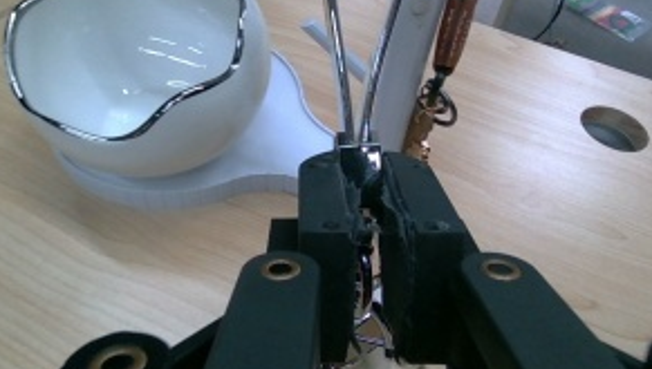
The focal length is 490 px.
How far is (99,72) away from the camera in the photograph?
11.81 inches

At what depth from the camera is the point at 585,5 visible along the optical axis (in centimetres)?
183.7

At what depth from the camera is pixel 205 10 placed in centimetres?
28.2

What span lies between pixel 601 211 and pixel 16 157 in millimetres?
368

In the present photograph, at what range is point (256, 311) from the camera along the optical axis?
64mm

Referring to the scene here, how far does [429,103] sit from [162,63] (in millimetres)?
167

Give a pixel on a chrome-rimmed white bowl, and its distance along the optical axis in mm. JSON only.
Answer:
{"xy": [128, 43], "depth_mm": 296}

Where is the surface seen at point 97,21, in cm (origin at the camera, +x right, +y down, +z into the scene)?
(-13.7, -9.9, 28.7)

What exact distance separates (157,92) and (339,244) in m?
0.26

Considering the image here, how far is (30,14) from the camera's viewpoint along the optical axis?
0.25 meters

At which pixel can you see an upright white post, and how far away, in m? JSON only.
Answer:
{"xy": [408, 43], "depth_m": 0.212}

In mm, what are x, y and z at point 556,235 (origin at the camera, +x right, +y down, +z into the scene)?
(139, 31, 296)

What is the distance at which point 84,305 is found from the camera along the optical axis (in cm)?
24.2

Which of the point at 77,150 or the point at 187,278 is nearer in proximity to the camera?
the point at 77,150

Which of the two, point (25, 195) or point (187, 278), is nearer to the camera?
point (187, 278)

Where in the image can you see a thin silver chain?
(332, 34)

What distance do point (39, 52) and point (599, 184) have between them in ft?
1.16

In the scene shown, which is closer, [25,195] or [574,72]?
[25,195]

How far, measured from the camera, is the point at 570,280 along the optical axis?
0.28 metres

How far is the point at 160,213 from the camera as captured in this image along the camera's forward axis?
0.28 metres
